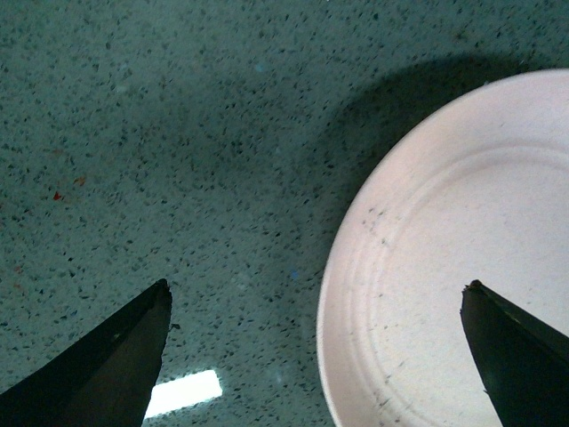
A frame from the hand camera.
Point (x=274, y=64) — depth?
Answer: Approx. 16.3 cm
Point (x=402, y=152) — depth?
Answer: Approx. 15.5 cm
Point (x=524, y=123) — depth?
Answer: Approx. 16.7 cm
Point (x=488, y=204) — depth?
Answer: Approx. 17.5 cm
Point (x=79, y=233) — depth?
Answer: Approx. 16.3 cm
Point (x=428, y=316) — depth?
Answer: Approx. 17.9 cm
